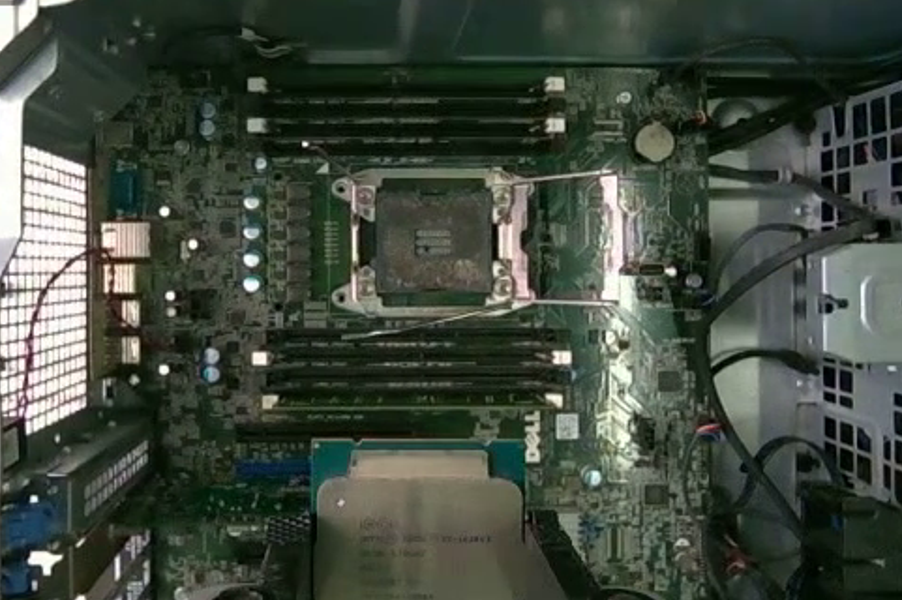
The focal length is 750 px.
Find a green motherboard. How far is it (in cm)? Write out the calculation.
Location: (325, 291)
Edges: (107, 338), (679, 334)
Apparent span = sqrt((679 - 107)^2 + (338 - 334)^2) = 572 px
True span ≈ 28.8 cm
Distance from the camera = focal length * true span / apparent span = 750 * 28.8 / 572 = 37.8 cm
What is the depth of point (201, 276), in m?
0.379
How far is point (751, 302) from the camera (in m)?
0.396
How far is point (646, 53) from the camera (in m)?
0.363
